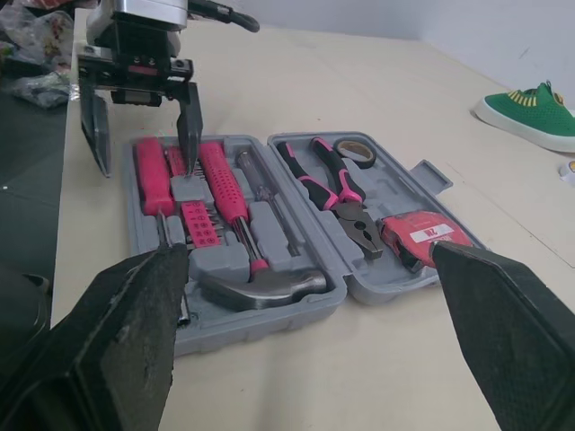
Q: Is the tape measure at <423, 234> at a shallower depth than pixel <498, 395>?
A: No.
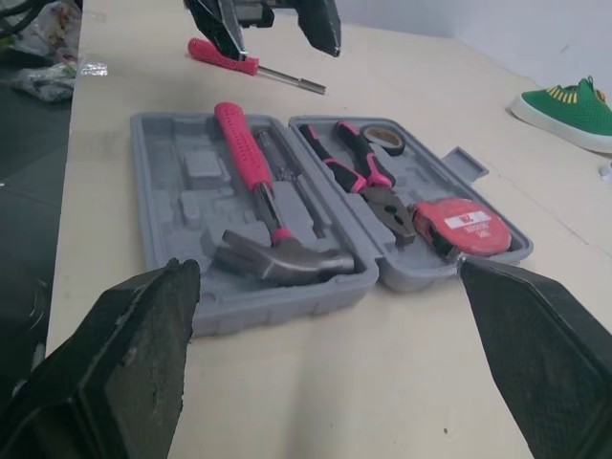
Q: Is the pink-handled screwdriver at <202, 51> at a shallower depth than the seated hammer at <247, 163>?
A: No.
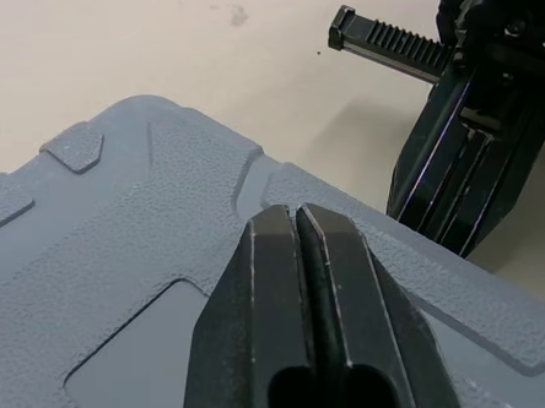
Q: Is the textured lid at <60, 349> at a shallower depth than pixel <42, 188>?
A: Yes.
